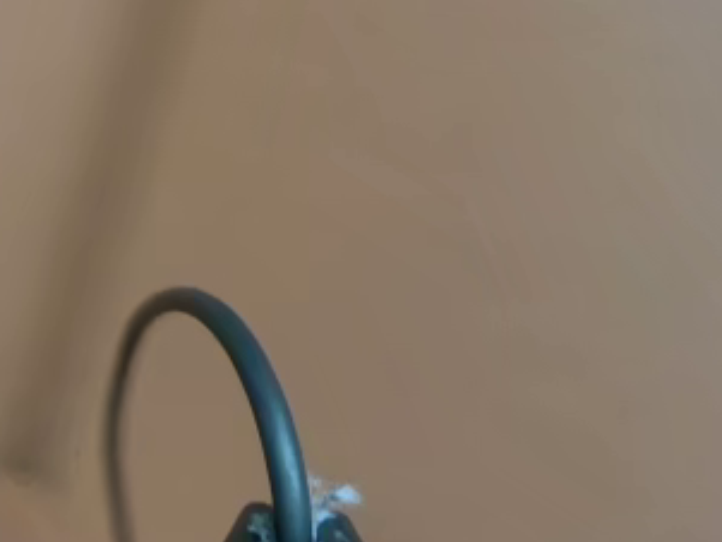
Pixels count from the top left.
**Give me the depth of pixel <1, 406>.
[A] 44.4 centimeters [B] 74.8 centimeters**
[B]

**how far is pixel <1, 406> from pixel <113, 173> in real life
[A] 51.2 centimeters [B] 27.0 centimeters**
[B]

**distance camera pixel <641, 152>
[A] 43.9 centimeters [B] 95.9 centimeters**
[A]

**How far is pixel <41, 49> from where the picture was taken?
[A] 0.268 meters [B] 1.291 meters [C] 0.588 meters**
[C]

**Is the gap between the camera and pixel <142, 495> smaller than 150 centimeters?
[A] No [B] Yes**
[B]

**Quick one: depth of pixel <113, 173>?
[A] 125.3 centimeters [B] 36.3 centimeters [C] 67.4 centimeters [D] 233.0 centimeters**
[C]

